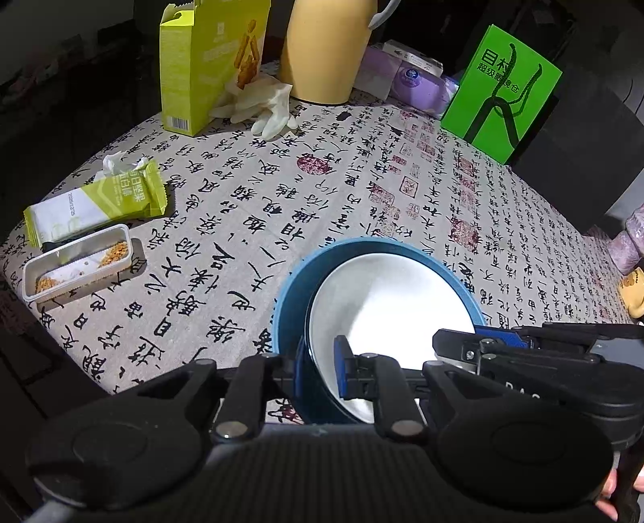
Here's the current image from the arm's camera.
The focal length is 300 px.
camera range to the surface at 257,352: 21.9 cm
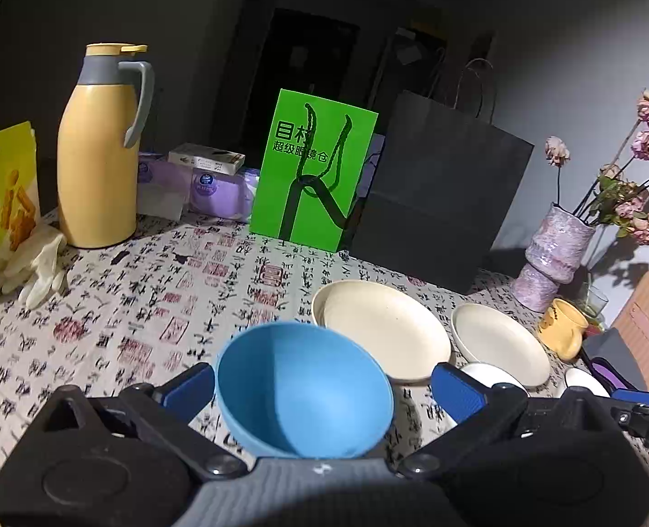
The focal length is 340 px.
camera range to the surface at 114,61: 35.1 cm
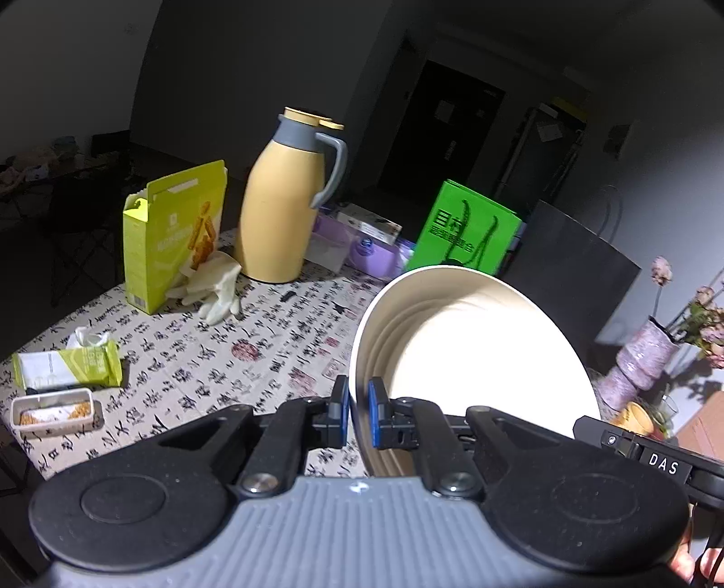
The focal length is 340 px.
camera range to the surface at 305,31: 220.6 cm
